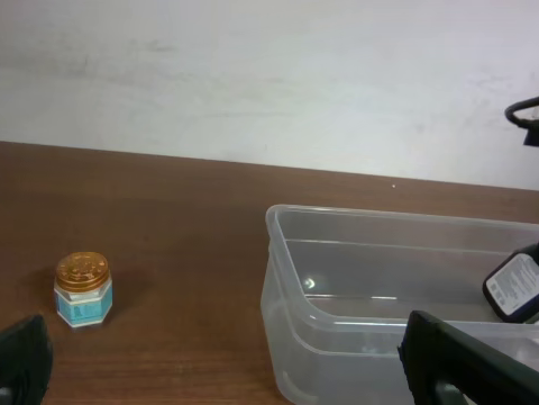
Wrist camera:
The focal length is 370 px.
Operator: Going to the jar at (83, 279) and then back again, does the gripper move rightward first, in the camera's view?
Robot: no
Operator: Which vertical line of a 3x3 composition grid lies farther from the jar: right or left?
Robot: right
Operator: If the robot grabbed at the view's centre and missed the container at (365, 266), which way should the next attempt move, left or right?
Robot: right
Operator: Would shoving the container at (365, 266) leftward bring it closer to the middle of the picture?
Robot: yes
